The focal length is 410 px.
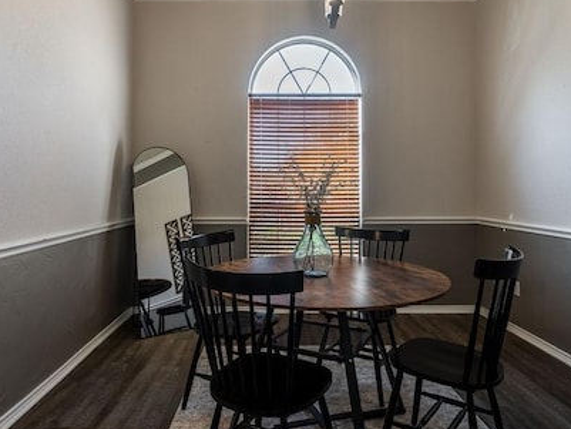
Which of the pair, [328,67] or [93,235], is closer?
[93,235]

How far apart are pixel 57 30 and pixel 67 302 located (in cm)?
172

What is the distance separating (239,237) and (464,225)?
218cm

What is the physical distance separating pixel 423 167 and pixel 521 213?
0.99m

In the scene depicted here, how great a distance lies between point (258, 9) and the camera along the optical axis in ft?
13.0

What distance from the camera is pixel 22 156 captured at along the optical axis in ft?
7.20

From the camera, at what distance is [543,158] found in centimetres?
311

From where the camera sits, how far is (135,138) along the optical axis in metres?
3.98

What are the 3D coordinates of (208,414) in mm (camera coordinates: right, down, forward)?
(-413, 1069, 2210)

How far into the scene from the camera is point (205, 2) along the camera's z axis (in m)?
3.96

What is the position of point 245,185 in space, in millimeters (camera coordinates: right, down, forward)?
(-389, -275, 4013)

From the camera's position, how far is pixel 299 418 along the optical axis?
2.17m

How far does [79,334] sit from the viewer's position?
2865mm

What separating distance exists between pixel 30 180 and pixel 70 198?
0.47 m

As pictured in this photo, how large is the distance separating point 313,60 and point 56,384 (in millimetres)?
3471

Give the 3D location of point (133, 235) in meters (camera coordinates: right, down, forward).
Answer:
(-1.45, 0.20, 3.92)

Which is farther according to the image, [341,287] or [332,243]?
[332,243]

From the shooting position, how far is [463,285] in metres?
4.02

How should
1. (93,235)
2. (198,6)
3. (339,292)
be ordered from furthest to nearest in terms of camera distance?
(198,6)
(93,235)
(339,292)

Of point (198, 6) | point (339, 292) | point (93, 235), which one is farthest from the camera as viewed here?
point (198, 6)

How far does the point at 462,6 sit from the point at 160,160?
3.22m

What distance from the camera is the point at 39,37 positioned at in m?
2.34

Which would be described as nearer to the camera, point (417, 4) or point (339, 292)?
point (339, 292)
